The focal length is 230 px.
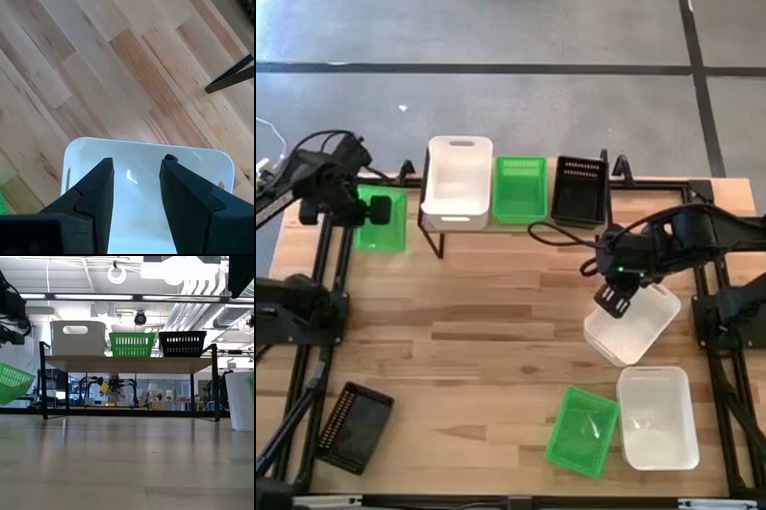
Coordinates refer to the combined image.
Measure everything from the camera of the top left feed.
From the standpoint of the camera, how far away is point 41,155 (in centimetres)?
33.5

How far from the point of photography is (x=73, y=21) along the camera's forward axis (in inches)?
13.25

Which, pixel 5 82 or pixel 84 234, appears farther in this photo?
pixel 5 82

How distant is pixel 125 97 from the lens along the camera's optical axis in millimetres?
341

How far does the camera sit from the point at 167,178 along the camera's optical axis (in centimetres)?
9.2

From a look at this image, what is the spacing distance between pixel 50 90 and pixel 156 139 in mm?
174

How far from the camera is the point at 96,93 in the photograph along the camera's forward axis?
0.34 meters

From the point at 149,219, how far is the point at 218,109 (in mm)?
193

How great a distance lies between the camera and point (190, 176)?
0.277 ft

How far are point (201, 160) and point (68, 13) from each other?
0.932 ft

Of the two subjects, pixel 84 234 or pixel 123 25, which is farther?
pixel 123 25

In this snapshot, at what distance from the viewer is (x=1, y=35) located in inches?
13.05

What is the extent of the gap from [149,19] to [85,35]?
0.10m

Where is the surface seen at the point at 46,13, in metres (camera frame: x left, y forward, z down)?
(0.121, 0.335, -0.169)

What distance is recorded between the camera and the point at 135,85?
1.120 ft

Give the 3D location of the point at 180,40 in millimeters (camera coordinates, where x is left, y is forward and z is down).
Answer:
(-79, 344, -129)
